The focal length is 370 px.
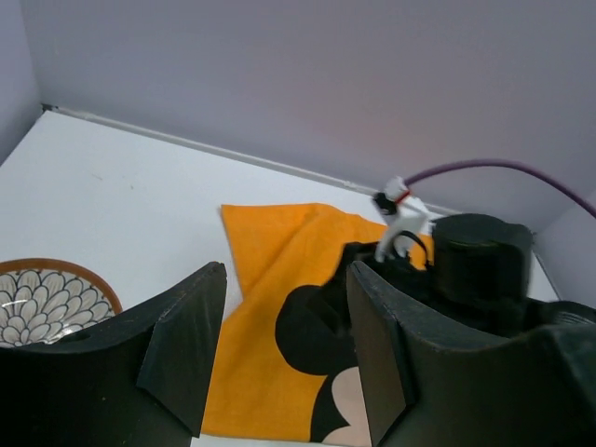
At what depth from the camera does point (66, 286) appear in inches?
17.32

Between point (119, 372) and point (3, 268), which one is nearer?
point (119, 372)

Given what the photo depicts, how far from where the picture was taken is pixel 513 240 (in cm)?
25.7

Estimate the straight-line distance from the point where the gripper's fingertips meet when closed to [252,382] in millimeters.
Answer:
369

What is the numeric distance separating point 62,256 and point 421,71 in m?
0.627

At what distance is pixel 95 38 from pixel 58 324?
452 mm

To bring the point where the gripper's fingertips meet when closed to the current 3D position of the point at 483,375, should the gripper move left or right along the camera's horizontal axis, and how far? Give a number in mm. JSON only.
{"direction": "right", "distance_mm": 30}

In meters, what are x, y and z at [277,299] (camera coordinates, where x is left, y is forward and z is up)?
(0.036, 0.556, -0.107)

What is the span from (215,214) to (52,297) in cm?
26.5

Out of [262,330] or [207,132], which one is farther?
[207,132]

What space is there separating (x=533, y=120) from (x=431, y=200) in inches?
10.32

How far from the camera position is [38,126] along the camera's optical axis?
0.613 metres

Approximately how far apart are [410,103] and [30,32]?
64.7cm

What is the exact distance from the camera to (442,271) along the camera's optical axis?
0.285 m

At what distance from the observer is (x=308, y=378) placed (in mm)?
496

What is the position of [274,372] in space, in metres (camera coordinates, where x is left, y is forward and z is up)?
(0.035, 0.484, -0.191)

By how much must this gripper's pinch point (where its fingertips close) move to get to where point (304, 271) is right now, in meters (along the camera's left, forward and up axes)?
(-0.013, 0.459, -0.055)

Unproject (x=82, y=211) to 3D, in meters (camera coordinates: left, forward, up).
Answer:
(0.324, 0.536, 0.025)

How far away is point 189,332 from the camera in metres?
0.106

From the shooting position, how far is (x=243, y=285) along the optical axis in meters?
0.550

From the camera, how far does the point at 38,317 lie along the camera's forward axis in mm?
421

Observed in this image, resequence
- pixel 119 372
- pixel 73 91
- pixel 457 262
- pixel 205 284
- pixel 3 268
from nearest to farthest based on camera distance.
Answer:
1. pixel 119 372
2. pixel 205 284
3. pixel 457 262
4. pixel 3 268
5. pixel 73 91

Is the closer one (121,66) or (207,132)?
(121,66)

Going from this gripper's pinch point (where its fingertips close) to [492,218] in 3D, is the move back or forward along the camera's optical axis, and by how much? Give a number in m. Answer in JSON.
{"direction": "forward", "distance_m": 0.141}

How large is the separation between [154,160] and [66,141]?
14.2 cm

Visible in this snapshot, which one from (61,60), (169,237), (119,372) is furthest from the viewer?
(61,60)

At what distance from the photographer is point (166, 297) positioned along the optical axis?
0.103 metres
